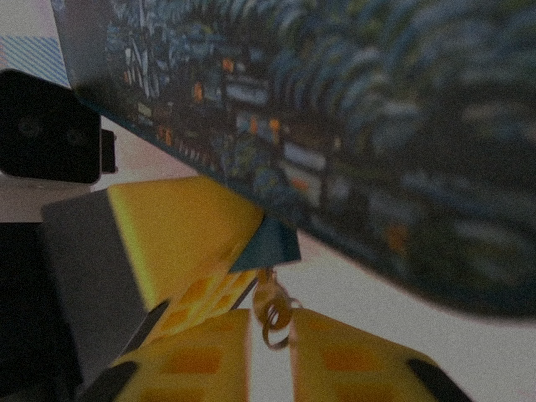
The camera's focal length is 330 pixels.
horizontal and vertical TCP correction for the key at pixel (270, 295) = Right 0.0cm, then up 0.8cm
